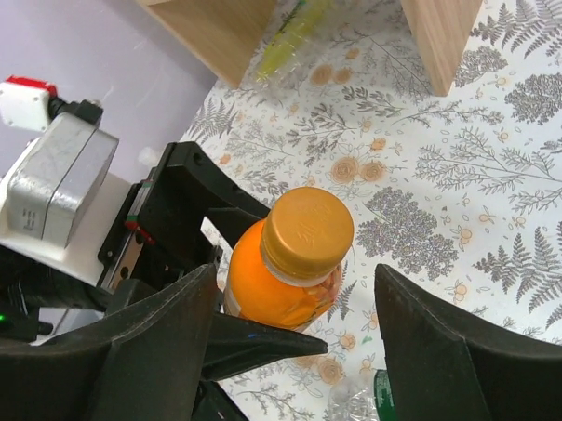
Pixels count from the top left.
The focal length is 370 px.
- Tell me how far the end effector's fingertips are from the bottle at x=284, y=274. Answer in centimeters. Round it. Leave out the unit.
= 2
